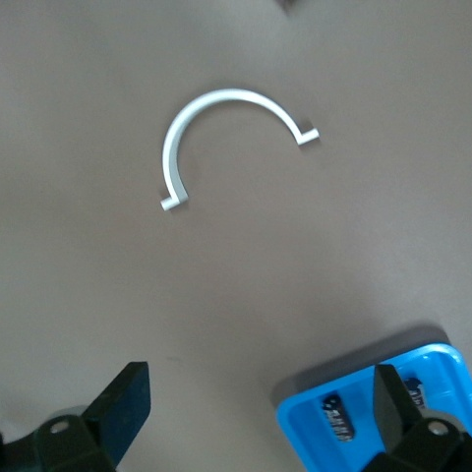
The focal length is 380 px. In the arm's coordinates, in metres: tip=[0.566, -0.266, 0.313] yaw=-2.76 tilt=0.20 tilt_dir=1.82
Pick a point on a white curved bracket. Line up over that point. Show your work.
White curved bracket: at (215, 97)
Where the gripper would land: (283, 217)
Gap right in the picture ≈ -0.069 m
Gap up in the picture ≈ 0.139 m
Picture right, in the arm's axes = (cos(yaw), sin(yaw)) = (cos(-2.76), sin(-2.76)) = (-0.928, -0.372)
Picture up, in the arm's axes = (-sin(yaw), cos(yaw)) = (0.372, -0.928)
Move = gap right · picture right + gap up · picture up = -0.069 · (-0.928, -0.372) + 0.139 · (0.372, -0.928) = (0.116, -0.103) m
New position = tip + move = (0.566, -0.266) + (0.116, -0.103) = (0.682, -0.369) m
Length of the move = √(0.116² + (-0.103)²) = 0.155 m
Already lined up (within 0.02 m)? 0.155 ≥ 0.02, so no
